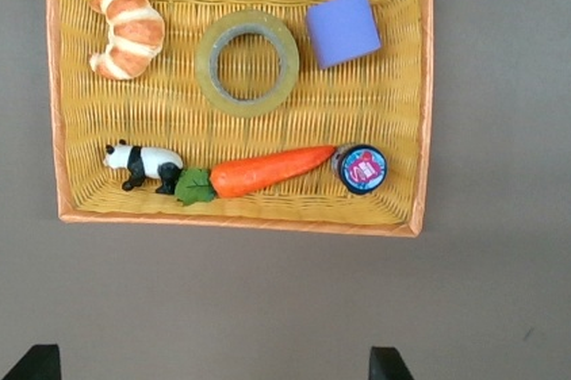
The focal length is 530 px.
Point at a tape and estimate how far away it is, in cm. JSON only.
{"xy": [248, 22], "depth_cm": 55.7}
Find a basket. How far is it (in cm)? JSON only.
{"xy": [374, 99], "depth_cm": 60.0}
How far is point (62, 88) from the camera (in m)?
0.565
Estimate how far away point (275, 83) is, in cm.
60.4
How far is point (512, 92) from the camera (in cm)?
60.0
